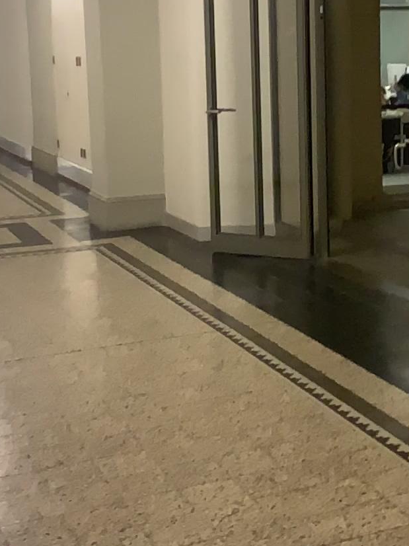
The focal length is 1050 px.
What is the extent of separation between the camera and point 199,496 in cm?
366

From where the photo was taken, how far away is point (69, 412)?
4494 mm

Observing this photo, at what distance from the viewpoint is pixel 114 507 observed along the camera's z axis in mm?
3607

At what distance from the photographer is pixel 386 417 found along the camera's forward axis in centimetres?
433
